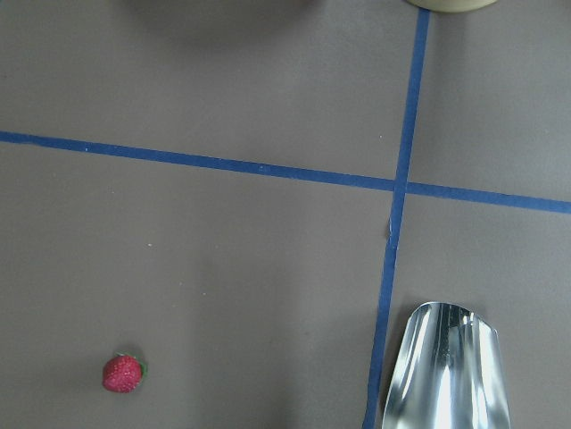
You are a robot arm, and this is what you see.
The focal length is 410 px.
depth of the strawberry
[m] Number only. Answer: 0.346
Judging by the image, how wide do you think the strawberry is? [m] Number only. Answer: 0.033
